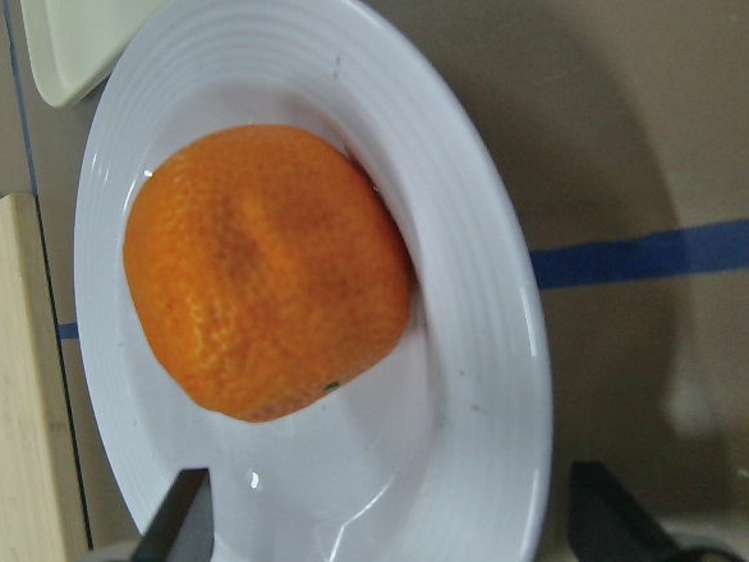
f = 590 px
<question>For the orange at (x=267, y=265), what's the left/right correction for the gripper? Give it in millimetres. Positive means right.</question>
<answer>-28</answer>
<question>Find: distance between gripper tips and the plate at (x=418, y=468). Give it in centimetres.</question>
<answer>1.2</answer>
